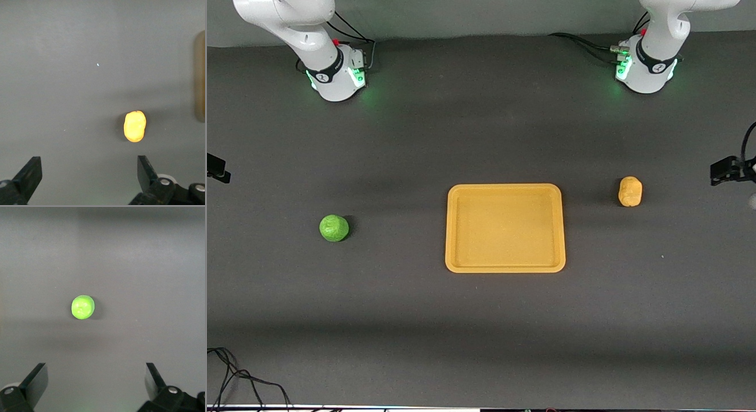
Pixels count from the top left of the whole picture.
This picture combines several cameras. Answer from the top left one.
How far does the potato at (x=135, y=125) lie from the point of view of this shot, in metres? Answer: approximately 0.438 metres
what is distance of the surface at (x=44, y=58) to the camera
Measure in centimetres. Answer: approximately 43.8 centimetres
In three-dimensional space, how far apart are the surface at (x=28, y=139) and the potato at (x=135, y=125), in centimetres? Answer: approximately 32.8 centimetres
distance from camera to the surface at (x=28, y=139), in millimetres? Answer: approximately 507 millimetres
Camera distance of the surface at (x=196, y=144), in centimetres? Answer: approximately 52.1 centimetres
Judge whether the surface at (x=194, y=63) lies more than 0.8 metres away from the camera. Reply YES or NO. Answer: NO
